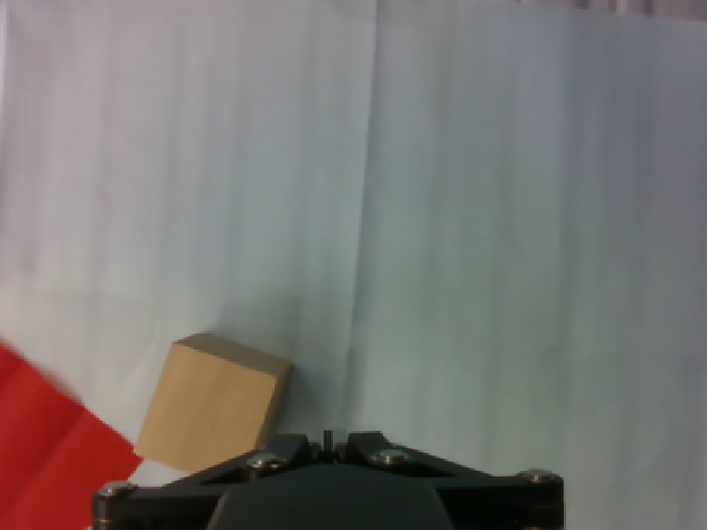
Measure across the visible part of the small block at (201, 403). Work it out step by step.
Physical size: about 6.1 cm
Edge pixels: (157, 388), (269, 428)
Size in the image = sqrt((269 - 157)^2 + (428 - 388)^2) = 119 px
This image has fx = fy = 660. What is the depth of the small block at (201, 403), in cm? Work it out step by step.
Depth = focal length * physical size / size in the image = 660 * 6.1 / 119 = 33.8 cm
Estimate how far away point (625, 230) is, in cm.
39.2
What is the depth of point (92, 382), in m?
0.397
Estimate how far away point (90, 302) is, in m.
0.397
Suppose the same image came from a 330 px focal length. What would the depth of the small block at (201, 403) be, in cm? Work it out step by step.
Depth = focal length * physical size / size in the image = 330 * 6.1 / 119 = 16.9 cm
